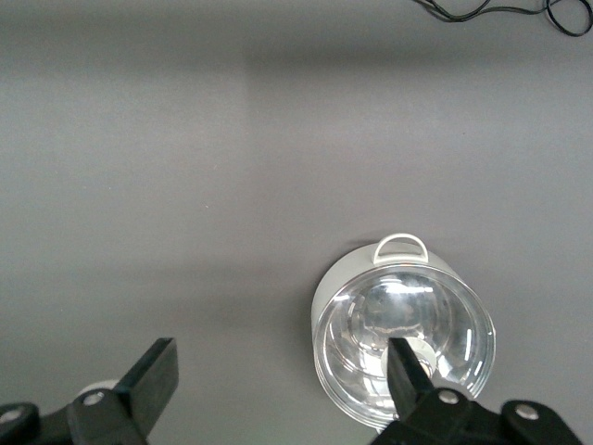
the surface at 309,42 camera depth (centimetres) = 54
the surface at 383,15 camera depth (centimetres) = 53
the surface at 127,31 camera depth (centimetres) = 55
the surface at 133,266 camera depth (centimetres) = 61
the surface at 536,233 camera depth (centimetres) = 57
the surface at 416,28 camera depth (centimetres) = 53
